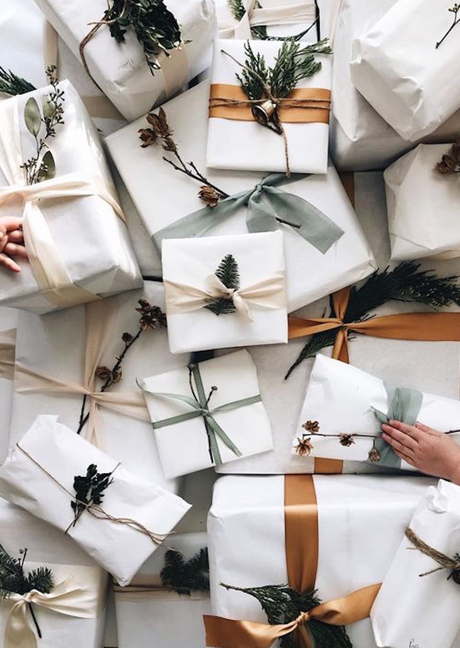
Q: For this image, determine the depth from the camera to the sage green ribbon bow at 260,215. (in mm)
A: 1479
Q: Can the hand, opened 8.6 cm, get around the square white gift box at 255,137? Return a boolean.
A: false
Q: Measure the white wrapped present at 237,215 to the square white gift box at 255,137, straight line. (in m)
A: 0.116
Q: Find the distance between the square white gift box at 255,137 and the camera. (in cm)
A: 147.3
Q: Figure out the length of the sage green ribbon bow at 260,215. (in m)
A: 0.264
